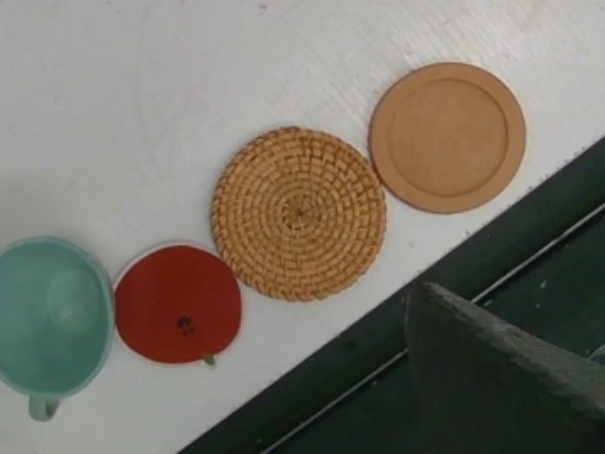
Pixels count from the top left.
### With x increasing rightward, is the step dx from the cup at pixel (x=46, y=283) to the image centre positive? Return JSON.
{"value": "yes"}

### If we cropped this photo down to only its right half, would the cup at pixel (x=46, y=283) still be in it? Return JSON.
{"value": "no"}

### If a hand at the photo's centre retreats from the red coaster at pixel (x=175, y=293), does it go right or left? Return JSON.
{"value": "right"}

